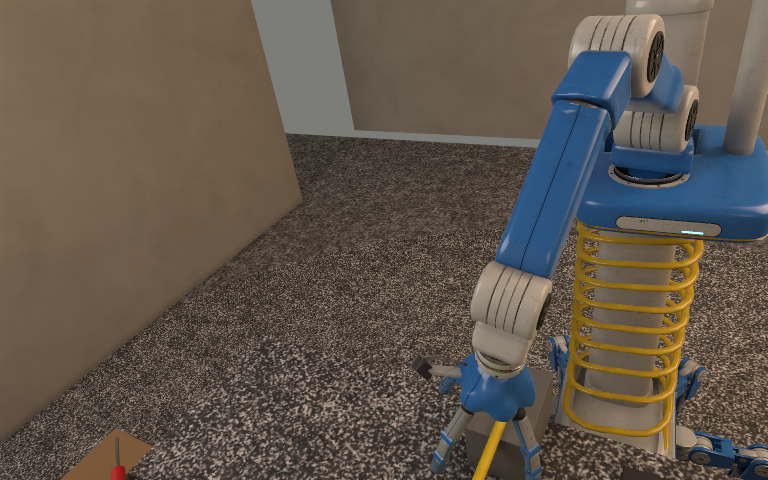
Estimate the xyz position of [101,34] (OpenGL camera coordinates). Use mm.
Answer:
(-1173, 854, -2132)

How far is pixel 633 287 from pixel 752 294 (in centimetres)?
133.1

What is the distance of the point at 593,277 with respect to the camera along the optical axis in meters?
2.346

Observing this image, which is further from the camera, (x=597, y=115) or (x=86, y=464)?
(x=86, y=464)

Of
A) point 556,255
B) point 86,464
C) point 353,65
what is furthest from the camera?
point 353,65

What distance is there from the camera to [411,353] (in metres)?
2.107

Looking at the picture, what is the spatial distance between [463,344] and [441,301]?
0.979ft

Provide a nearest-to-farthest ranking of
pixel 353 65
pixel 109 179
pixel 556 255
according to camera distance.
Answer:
pixel 556 255, pixel 109 179, pixel 353 65

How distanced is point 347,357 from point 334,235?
1.021 meters

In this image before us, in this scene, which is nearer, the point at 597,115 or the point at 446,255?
the point at 597,115

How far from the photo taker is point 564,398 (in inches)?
55.56

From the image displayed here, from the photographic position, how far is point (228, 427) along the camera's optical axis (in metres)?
1.003

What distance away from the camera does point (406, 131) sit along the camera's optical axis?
4.266 m

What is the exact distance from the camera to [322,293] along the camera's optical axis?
8.353 feet

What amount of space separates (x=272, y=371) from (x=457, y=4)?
10.374ft

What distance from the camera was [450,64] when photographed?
3.778m

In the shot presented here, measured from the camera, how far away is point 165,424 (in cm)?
197.8

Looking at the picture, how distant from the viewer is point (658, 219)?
0.882 metres

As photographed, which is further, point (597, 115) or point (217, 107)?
point (217, 107)

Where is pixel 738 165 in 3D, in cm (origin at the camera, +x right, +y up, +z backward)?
(64.8, 13.6, -93.9)

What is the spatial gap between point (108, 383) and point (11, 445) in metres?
0.385

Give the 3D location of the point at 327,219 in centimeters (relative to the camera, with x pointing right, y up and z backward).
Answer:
(-35.1, 12.7, -319.1)

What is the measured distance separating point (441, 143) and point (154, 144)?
7.188 ft
